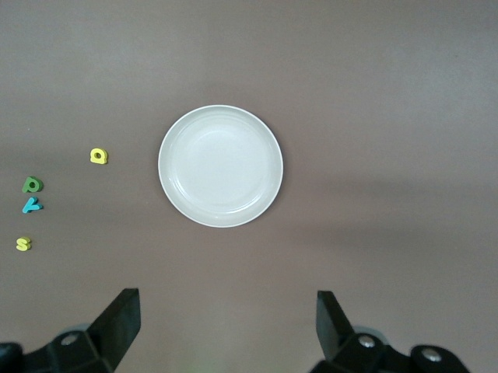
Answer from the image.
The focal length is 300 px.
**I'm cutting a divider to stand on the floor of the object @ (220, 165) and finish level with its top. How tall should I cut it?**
0.019 metres.

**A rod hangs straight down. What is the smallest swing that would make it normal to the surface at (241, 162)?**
1 degree.

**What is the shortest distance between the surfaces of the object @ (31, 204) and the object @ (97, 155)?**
0.128 metres.

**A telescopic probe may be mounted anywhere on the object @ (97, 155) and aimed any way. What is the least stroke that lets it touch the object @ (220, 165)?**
0.093 metres.

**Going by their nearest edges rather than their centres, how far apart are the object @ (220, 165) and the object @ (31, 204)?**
0.228 metres.

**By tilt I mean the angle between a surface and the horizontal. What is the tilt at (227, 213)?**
24 degrees.

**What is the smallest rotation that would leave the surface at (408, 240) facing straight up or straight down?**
0 degrees.

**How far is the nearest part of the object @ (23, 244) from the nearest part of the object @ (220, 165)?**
0.282 metres.

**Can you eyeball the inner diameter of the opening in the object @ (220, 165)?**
0.189 metres.

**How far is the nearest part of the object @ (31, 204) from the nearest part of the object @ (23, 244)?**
0.051 metres.

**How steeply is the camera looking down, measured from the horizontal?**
76 degrees.

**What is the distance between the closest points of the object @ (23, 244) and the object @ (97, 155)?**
0.201 metres.

